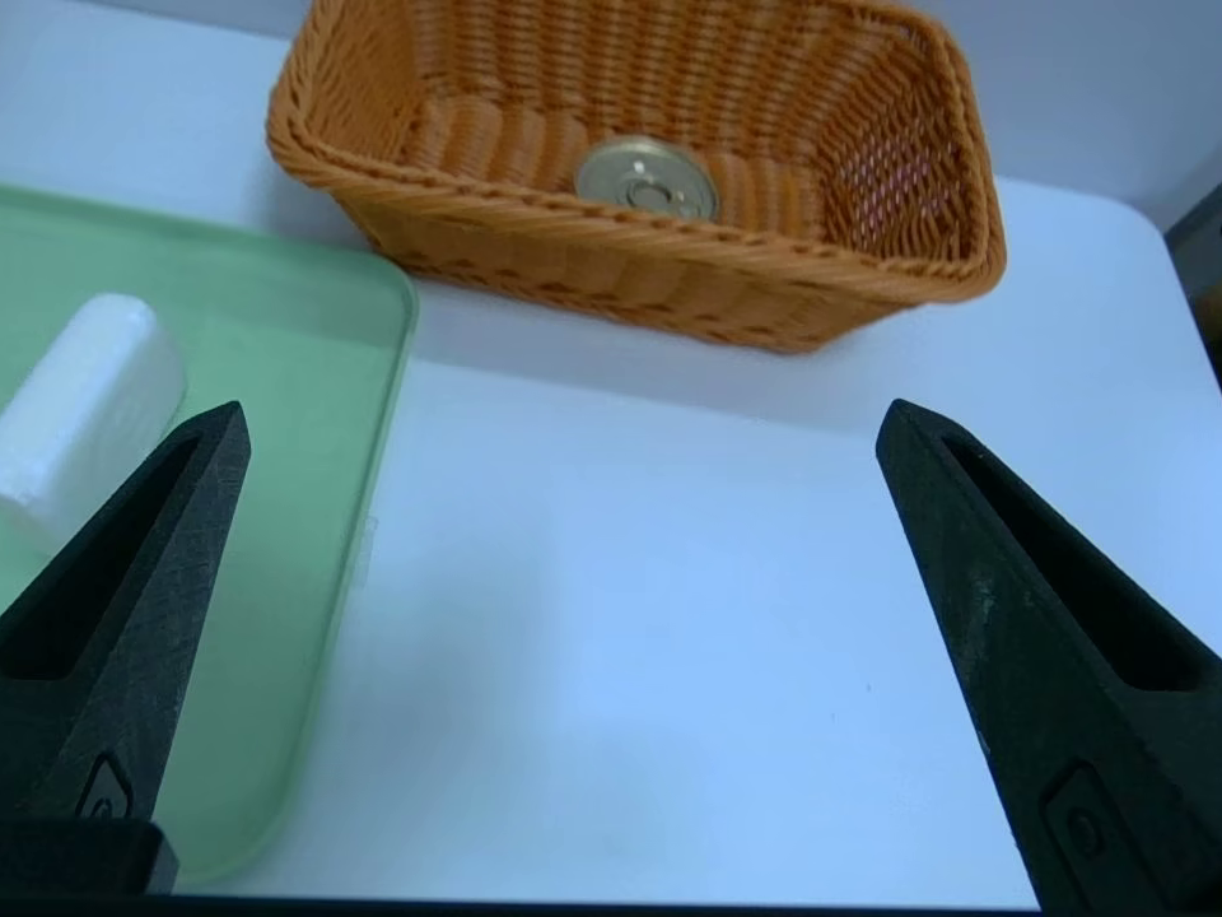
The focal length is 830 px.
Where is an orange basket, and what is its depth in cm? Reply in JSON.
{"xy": [446, 106], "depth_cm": 44.7}
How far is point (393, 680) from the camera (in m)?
0.30
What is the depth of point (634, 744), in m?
0.30
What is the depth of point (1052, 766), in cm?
7.9
